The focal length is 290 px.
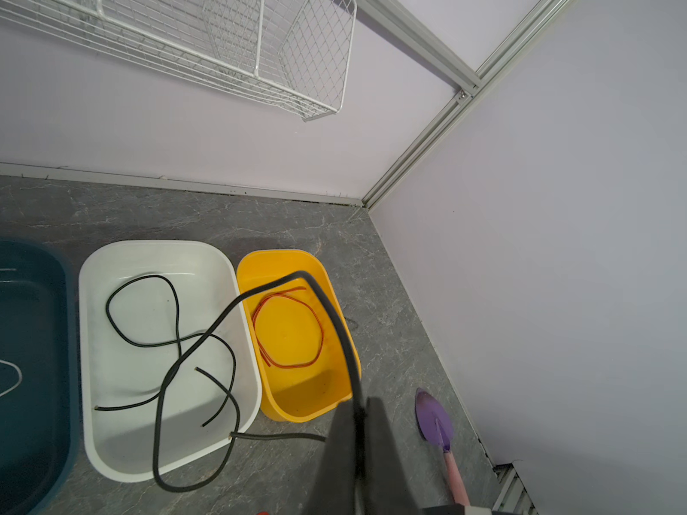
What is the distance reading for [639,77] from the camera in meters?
0.47

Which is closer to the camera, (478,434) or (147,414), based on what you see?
(147,414)

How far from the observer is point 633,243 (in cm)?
49.2

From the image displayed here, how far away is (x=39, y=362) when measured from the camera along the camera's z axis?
31.4 cm

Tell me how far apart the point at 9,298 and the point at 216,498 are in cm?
30.5

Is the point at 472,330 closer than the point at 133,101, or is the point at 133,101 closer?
the point at 133,101

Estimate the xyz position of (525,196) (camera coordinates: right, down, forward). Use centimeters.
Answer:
(39.0, -12.2, 60.2)

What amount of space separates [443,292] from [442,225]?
0.16 m

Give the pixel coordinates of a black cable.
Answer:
(243, 296)

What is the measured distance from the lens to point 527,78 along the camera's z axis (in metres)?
0.59

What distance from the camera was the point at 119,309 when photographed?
0.38 m

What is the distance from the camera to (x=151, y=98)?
413 mm

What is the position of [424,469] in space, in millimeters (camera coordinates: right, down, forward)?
(147, 357, 523)

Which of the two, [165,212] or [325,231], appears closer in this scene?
[165,212]

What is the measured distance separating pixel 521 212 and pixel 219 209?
2.025ft

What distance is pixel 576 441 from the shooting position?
0.57 m

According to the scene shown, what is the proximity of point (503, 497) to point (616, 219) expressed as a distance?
56.6cm

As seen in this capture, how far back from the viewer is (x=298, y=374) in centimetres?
47.0
